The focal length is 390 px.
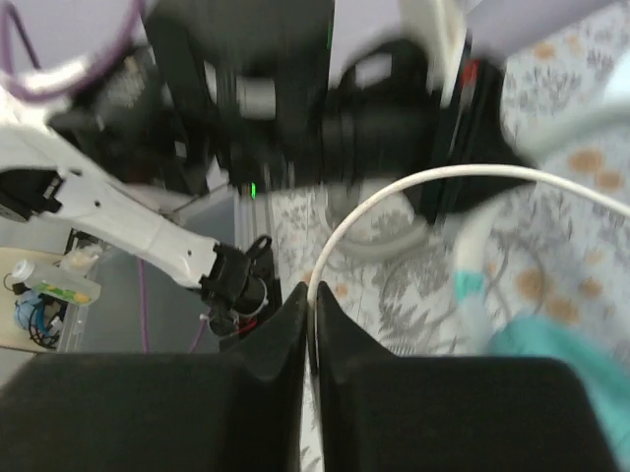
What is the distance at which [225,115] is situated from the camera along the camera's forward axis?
17.5cm

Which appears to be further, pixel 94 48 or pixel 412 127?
pixel 94 48

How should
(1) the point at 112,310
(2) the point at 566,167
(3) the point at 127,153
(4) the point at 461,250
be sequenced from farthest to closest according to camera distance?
(1) the point at 112,310, (2) the point at 566,167, (4) the point at 461,250, (3) the point at 127,153

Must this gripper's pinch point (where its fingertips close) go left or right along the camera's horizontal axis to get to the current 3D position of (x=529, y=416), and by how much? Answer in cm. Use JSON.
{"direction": "right", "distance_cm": 1.8}

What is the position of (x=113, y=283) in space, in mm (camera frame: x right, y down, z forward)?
(-458, 98, 872)

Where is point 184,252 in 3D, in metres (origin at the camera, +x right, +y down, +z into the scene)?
(-0.167, 0.015, 0.492)

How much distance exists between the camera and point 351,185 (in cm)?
22.8

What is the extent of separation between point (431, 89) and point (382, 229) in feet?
1.300

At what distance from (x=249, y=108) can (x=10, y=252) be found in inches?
60.17

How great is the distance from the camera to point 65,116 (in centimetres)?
21.0

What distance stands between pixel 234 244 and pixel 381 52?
56.5 centimetres

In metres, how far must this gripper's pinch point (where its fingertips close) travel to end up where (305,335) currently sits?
0.053

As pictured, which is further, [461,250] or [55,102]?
[461,250]

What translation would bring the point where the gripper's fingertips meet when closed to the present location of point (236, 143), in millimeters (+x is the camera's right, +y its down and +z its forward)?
(-38, -68, 43)

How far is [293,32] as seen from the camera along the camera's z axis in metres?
0.133

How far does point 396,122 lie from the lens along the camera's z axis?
0.207 m

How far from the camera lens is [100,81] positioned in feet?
0.706

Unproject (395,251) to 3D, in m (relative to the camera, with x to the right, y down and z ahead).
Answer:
(0.108, 0.015, 0.524)

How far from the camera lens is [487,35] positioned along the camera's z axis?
25.18 inches

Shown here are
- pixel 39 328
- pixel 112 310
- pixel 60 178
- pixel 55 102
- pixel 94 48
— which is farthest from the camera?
pixel 39 328

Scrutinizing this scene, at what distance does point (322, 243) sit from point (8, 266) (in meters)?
1.235

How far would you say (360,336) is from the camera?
0.091 metres

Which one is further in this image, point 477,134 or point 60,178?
point 60,178

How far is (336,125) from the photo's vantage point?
7.82 inches

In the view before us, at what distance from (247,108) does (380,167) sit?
8.7 centimetres

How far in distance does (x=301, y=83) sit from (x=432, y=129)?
86mm

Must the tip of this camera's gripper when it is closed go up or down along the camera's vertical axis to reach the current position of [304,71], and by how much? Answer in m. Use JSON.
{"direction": "up", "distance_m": 0.085}
